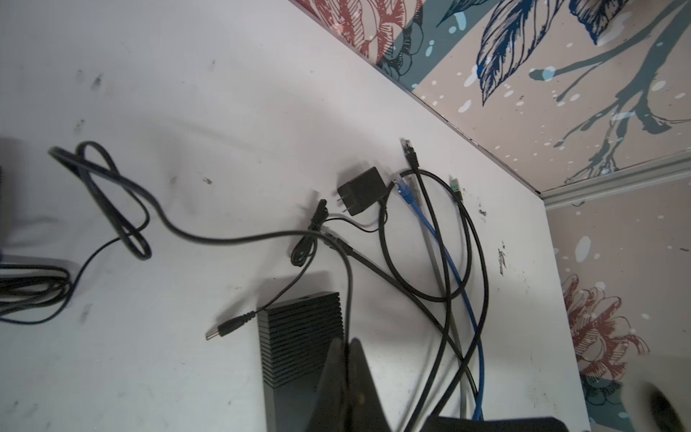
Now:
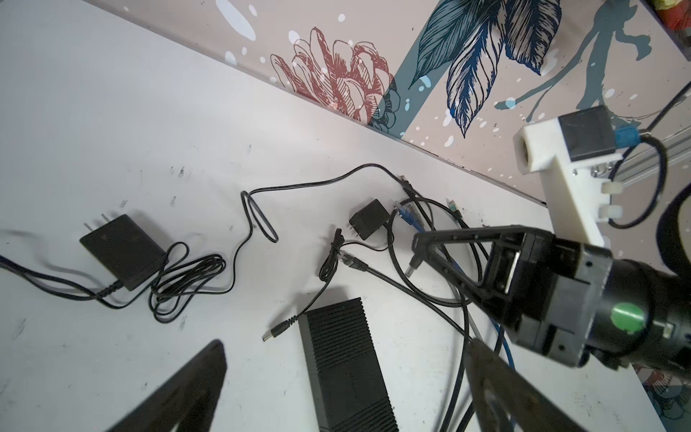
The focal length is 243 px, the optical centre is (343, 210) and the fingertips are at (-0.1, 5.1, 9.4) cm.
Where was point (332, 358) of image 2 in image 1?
[293, 369]
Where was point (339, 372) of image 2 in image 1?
[300, 386]
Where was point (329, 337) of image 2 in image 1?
[292, 342]
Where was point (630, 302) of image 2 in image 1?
out of view
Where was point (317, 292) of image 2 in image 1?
[287, 277]
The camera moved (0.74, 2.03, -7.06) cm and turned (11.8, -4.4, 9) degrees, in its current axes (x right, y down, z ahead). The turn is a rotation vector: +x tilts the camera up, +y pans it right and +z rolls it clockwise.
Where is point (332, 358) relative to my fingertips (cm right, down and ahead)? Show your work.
Same point in image 1: (293, 369)
Lens distortion: small
With the camera's turn undone = (293, 369) rotated by (-11.8, 4.4, -9) degrees = (339, 457)
Disparity in y = 457 − 358 = 99 px
Pixels from centre = 457 − 210 = 247 px
Depth = (focal length × move down − pixels from centre × move ahead) ÷ disparity = (243 × 2.03 − 247 × (-7.06)) ÷ 99 = (493.29 − (-1743.82)) ÷ 99 = 2237.11 ÷ 99 = 22.6 cm
Right of the camera ≈ -1.1 cm
Down from the camera ≈ 12.9 cm
From the fingertips = (right, down, depth) − fingertips = (-1.1, 12.9, 22.6) − (-0.1, 5.1, 9.4) = (-1.0, 7.8, 13.2) cm
Between the fingers? no
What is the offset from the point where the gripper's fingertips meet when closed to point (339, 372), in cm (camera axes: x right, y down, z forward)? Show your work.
Same point in image 1: (300, 386)
Lens distortion: small
With the camera's turn undone = (300, 386) rotated by (-11.8, 4.4, -9) degrees = (350, 480)
Disparity in y = 480 − 372 = 108 px
Pixels from centre = 480 − 210 = 270 px
Depth = (focal length × move down − pixels from centre × move ahead) ÷ disparity = (243 × 2.03 − 270 × (-7.06)) ÷ 108 = (493.29 − (-1906.2)) ÷ 108 = 2399.49 ÷ 108 = 22.2 cm
Right of the camera ≈ -0.4 cm
Down from the camera ≈ 13.9 cm
From the fingertips = (right, down, depth) − fingertips = (-0.4, 13.9, 22.2) − (-0.1, 5.1, 9.4) = (-0.3, 8.8, 12.8) cm
Between the fingers? no
